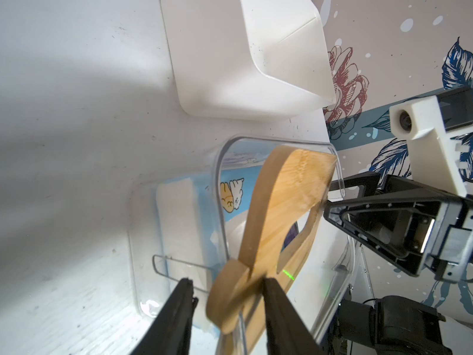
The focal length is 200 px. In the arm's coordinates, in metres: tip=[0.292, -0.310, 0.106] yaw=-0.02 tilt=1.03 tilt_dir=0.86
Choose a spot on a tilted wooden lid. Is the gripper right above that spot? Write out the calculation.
Tilted wooden lid: pixel (285, 197)
Where the gripper would land: (230, 286)
Offset right in the image ~ 0.012 m
Offset up in the image ~ 0.038 m
Image right, in the arm's axes = (cos(yaw), sin(yaw)) = (cos(-0.02), sin(-0.02)) = (1.000, -0.020)
Image up, in the arm's axes = (-sin(yaw), cos(yaw)) = (0.020, 1.000)
Move = offset right * image right + offset up * image up = 0.012 * (1.000, -0.020) + 0.038 * (0.020, 1.000) = (0.013, 0.038) m
Target = tip + move = (0.292, -0.310) + (0.013, 0.038) = (0.305, -0.272) m
Length of the move = sqrt(0.013**2 + 0.038**2) = 0.040 m
Lined up (within 0.02 m)? 0.040 >= 0.02, so no
